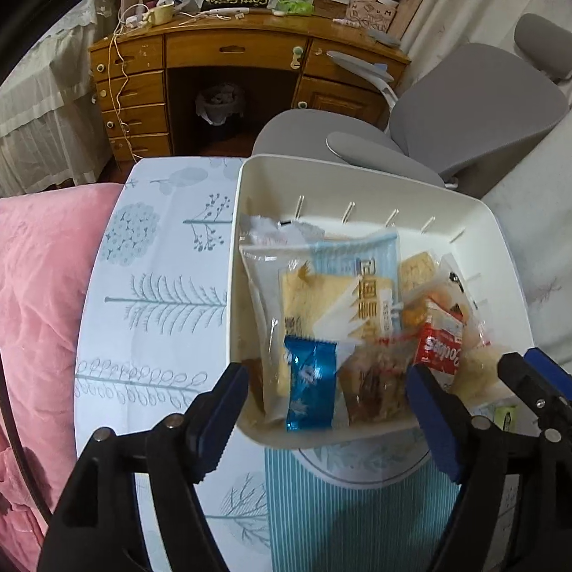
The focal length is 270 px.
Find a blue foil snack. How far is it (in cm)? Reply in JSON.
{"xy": [311, 382], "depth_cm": 18.4}
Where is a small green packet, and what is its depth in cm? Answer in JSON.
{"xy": [504, 415], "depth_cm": 28.2}
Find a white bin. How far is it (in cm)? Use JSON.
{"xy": [497, 246], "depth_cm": 29.5}
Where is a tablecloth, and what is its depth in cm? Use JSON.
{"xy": [158, 308], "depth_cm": 23.7}
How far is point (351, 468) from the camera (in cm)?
23.2
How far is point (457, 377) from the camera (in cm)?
22.3
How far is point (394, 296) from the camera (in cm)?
22.2
